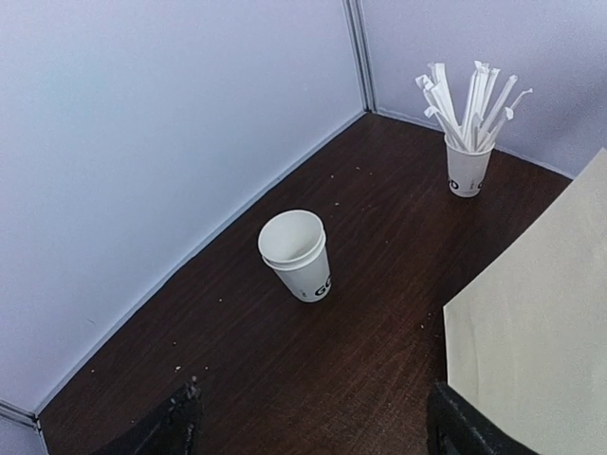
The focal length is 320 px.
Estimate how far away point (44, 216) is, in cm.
39.1
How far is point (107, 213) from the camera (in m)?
0.478
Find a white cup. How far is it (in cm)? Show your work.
Pixel: (291, 242)
Edge pixels: (288, 211), (298, 298)
Apparent span = √((298 − 288)² + (298 − 211)²) = 88 px
True span ≈ 12.8 cm
Distance = focal length × true span / apparent span = 320 × 12.8 / 88 = 46.5 cm
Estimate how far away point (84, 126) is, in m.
0.393
